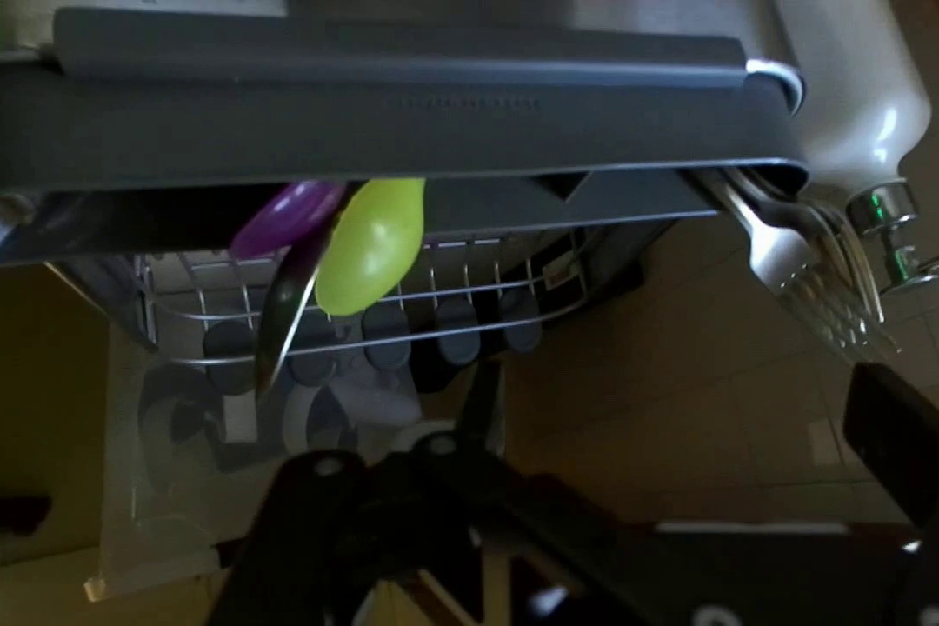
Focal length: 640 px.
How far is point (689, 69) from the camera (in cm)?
22.8
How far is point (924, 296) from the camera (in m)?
0.437
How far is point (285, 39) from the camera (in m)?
0.181
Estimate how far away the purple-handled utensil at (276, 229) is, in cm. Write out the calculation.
Actual size ≈ 3.5 cm
Edges: (244, 258), (330, 181)
Size in the image = √((330 - 244)² + (258 - 181)²) = 115 px
Distance from the camera = focal length · actual size / size in the image = 640 · 3.5 / 115 = 19.5 cm
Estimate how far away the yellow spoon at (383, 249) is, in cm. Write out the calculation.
Actual size ≈ 2.9 cm
Edges: (335, 229), (412, 262)
Size in the image = √((412 - 335)² + (262 - 229)²) = 84 px
Distance from the camera = focal length · actual size / size in the image = 640 · 2.9 / 84 = 22.1 cm
